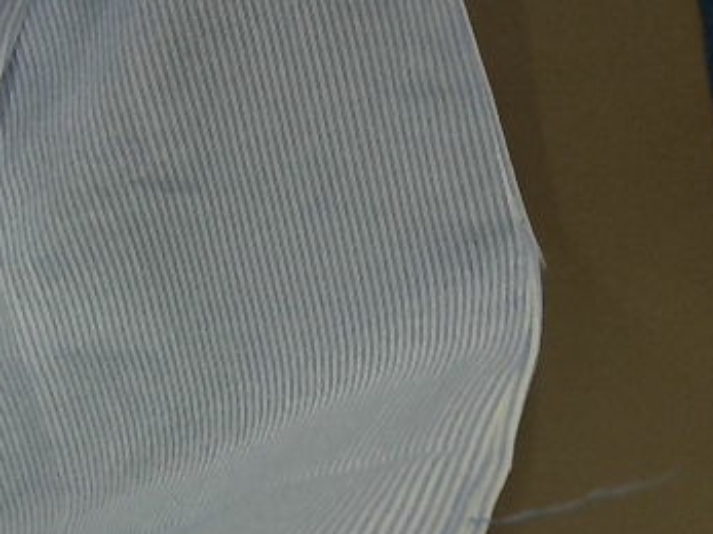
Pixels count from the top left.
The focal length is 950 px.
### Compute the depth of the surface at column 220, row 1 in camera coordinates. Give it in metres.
0.248 metres

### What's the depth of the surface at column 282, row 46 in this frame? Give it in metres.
0.248 metres

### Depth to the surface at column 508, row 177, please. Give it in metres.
0.249 metres

